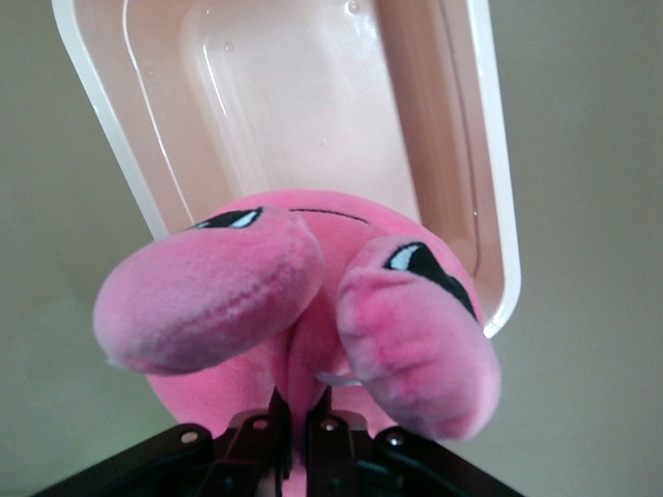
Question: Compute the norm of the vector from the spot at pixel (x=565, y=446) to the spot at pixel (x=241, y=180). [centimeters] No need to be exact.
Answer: 54 cm

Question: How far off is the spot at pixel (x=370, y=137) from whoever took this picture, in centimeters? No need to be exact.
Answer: 38 cm

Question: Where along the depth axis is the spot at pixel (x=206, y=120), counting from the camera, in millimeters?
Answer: 370 mm

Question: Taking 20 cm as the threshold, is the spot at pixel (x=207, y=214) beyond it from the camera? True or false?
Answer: true

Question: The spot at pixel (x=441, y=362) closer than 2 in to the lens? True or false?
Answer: false

